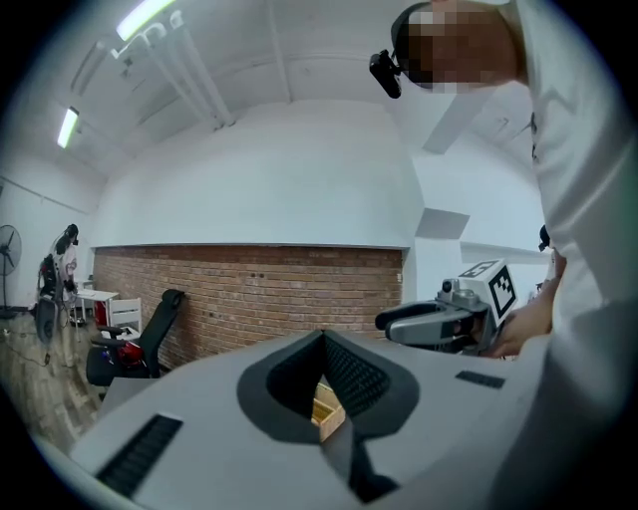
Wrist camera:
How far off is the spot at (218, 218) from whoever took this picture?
103.4 centimeters.

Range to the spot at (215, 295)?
108.0 centimeters.

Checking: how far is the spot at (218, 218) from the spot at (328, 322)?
115.2 centimeters.

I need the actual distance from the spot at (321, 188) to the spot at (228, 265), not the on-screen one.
94.1 centimeters.

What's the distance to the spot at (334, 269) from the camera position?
108.4 centimeters.

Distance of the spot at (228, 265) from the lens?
111.0 centimeters.

